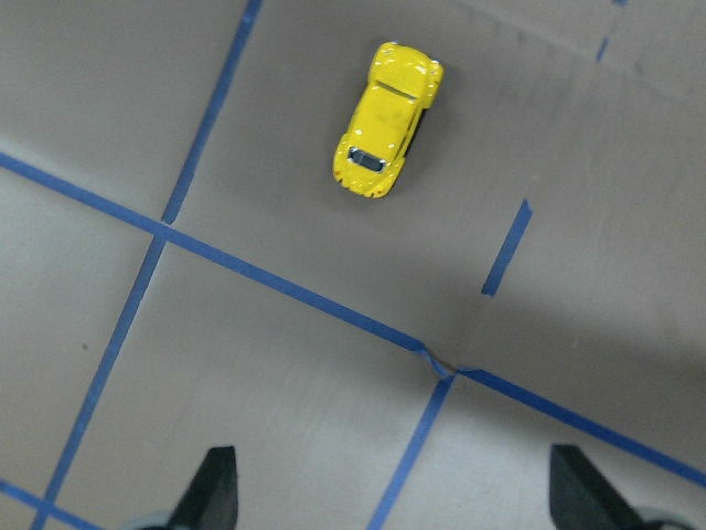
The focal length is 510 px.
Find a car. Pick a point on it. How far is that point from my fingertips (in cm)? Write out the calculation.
Where the fingertips would meet: at (395, 450), depth ~ 16.0 cm
Car: at (400, 91), depth ~ 35.2 cm
Forward = object depth - fingertip depth = 35.2 - 16.0 = 19.2 cm
Right of the fingertips ~ 1.8 cm
Down from the fingertips ~ -17.8 cm
Straight-line distance = sqrt(forward**2 + right**2 + down**2) = sqrt(19.2**2 + 1.8**2 + (-17.8)**2) = 26.2 cm
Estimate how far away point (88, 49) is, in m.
0.380
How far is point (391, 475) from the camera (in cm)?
39.1
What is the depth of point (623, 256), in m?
0.376
